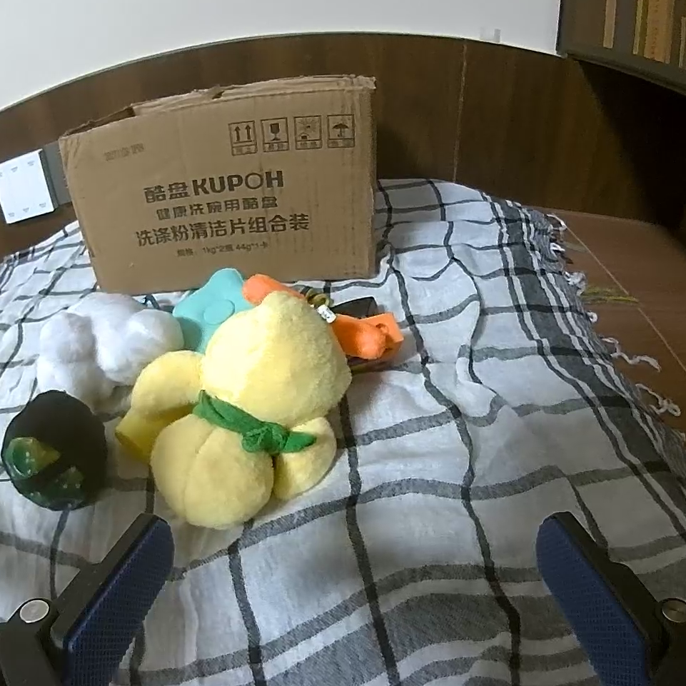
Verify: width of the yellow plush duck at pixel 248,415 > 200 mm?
No

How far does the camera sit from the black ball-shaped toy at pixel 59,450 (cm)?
The camera is 17.9 cm from the black ball-shaped toy at pixel 59,450.

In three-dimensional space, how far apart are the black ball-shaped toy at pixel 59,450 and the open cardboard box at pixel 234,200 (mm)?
It's about 201 mm.

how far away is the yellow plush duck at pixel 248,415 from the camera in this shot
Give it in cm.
About 19.2 cm.

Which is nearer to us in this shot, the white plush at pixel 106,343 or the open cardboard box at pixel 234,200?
I'd say the white plush.

